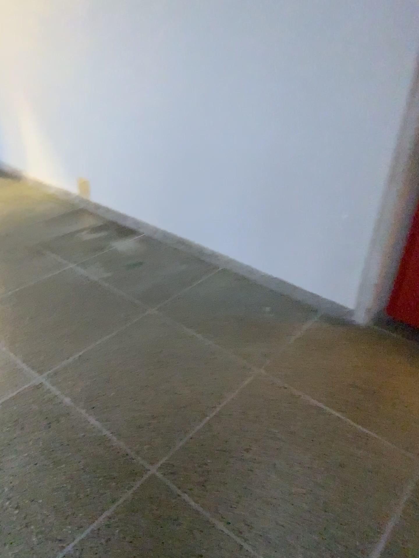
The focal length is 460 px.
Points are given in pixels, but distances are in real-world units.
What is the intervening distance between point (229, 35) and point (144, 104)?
74cm

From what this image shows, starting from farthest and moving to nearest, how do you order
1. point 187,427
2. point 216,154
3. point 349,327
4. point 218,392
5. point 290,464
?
point 216,154 > point 349,327 > point 218,392 > point 187,427 > point 290,464

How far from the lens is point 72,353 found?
2.14 meters

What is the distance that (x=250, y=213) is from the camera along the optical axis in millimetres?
2619

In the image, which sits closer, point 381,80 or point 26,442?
point 26,442

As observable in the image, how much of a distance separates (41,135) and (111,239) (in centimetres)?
116

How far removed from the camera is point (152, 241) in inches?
123

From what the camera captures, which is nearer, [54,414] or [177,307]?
[54,414]

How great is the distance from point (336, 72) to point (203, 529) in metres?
1.87

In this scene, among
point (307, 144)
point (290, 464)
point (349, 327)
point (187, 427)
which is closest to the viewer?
point (290, 464)

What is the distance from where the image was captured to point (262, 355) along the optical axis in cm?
219

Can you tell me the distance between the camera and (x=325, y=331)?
237cm

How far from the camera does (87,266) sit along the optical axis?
9.29 feet

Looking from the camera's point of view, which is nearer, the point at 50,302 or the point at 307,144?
the point at 307,144

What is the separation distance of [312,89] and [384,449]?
5.12 feet

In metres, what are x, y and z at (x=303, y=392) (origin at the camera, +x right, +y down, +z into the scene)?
(0.41, 0.51, 1.99)

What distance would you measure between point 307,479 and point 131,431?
0.67 metres

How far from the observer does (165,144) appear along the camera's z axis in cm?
282

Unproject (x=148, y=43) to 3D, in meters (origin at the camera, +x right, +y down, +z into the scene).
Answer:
(-0.34, -1.30, 2.62)

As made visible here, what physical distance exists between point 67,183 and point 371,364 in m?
2.63

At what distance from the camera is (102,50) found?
2.87 metres

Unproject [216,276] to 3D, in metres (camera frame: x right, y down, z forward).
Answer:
(0.04, 0.02, 2.77)

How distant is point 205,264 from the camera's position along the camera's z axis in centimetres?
290
